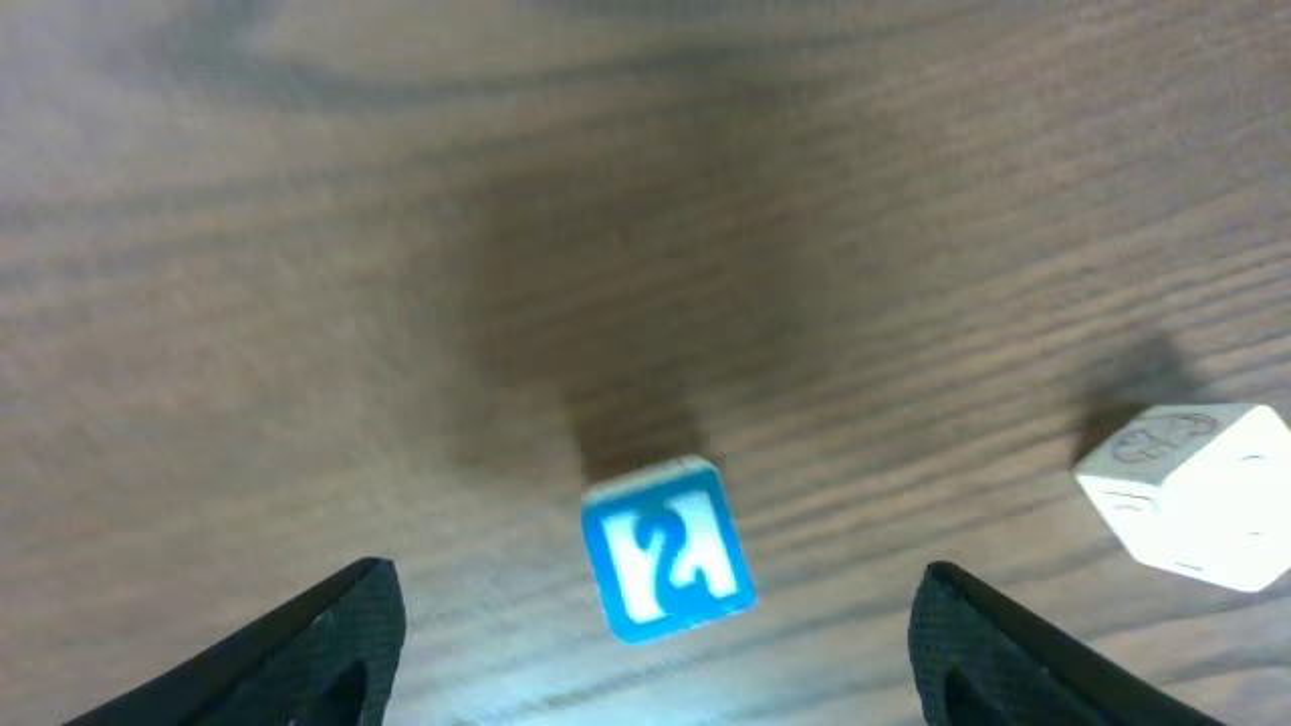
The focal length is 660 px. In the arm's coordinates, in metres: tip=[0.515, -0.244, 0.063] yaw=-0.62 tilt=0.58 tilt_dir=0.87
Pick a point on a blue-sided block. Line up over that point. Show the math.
Blue-sided block: at (674, 577)
Going straight down, the gripper lands at: (635, 554)
Error right in the image: about 0.008 m
Error up in the image: about -0.004 m
Image right, in the arm's axes = (cos(yaw), sin(yaw)) = (cos(-0.62), sin(-0.62)) = (0.814, -0.581)
Image up, in the arm's axes = (-sin(yaw), cos(yaw)) = (0.581, 0.814)
Move = error right * image right + error up * image up = 0.008 * (0.814, -0.581) + (-0.004) * (0.581, 0.814) = (0.004, -0.008) m
New position = tip + move = (0.515, -0.244) + (0.004, -0.008) = (0.519, -0.252) m
Distance to move = sqrt(0.004^2 + (-0.008)^2) = 0.009 m
Lined up before moving (within 0.02 m)? 0.009 < 0.02, so yes
